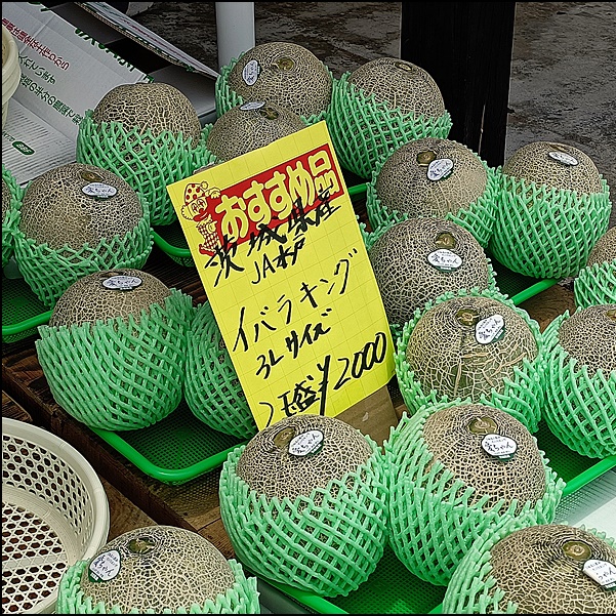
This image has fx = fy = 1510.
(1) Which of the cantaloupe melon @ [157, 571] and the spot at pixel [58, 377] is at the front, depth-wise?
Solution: the cantaloupe melon @ [157, 571]
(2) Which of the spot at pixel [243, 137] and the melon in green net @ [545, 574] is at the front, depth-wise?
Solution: the melon in green net @ [545, 574]
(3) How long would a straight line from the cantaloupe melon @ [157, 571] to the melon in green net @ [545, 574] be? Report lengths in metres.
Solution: Around 0.331 metres, point to point.
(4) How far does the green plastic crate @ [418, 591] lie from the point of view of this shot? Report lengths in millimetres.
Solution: Roughly 1461 millimetres from the viewpoint.
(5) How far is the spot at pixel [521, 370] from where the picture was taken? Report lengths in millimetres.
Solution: Around 1571 millimetres.
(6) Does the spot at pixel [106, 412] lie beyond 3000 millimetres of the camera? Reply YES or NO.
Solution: NO
